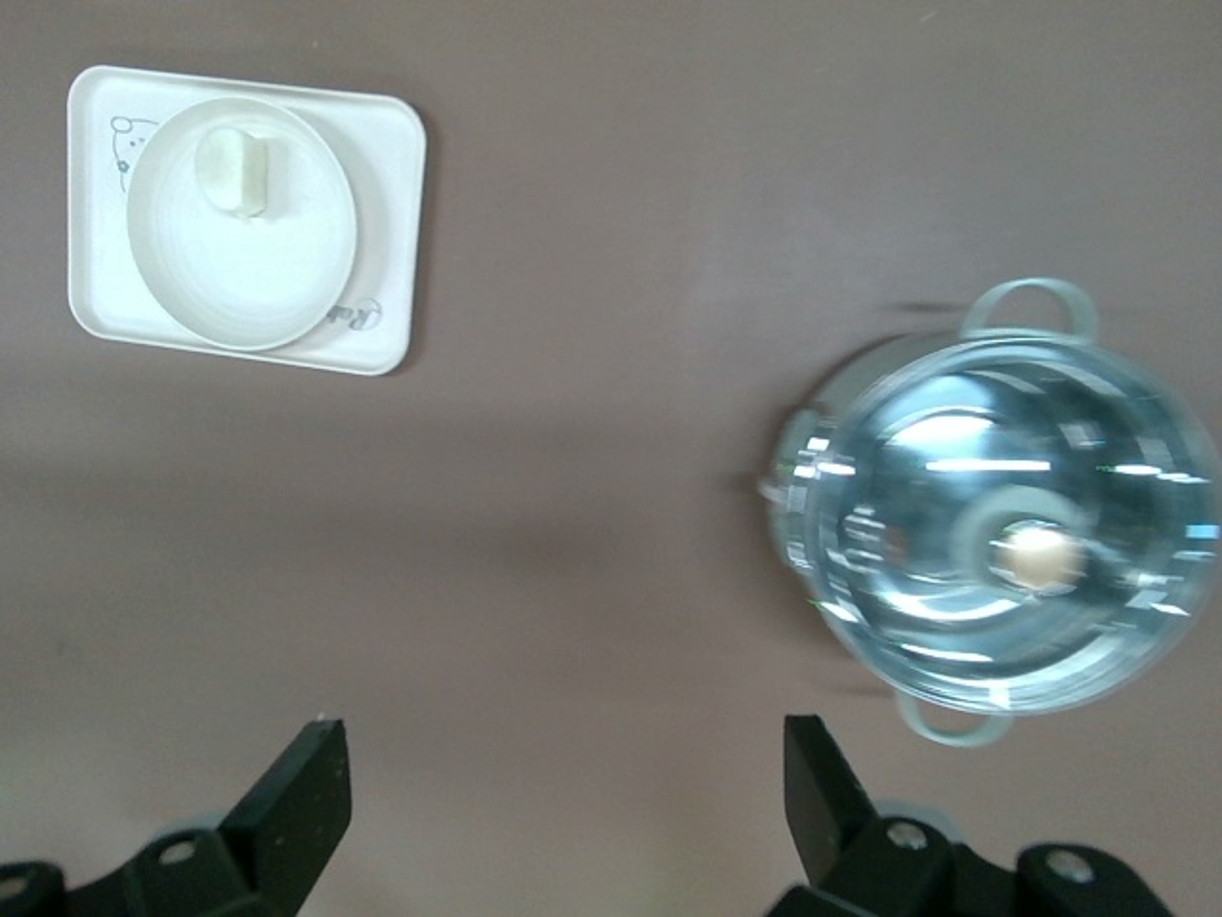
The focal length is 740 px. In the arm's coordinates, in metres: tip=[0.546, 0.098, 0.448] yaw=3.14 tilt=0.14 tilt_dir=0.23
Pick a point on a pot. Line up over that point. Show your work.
Pot: at (1003, 511)
Where the gripper would land: (672, 453)
Offset right in the image ≈ 0.200 m
Offset up in the image ≈ -0.011 m
Image right, in the arm's axes = (cos(yaw), sin(yaw)) = (cos(3.14), sin(3.14)) = (-1.000, 0.002)
Image up, in the arm's axes = (-sin(yaw), cos(yaw)) = (-0.002, -1.000)
Move = offset right * image right + offset up * image up = 0.200 * (-1.000, 0.002) + (-0.011) * (-0.002, -1.000) = (-0.200, 0.011) m
New position = tip + move = (0.546, 0.098) + (-0.200, 0.011) = (0.346, 0.109) m
Distance to move = sqrt((-0.200)^2 + 0.011^2) = 0.200 m
Lined up before moving (within 0.02 m)? 0.200 >= 0.02, so no
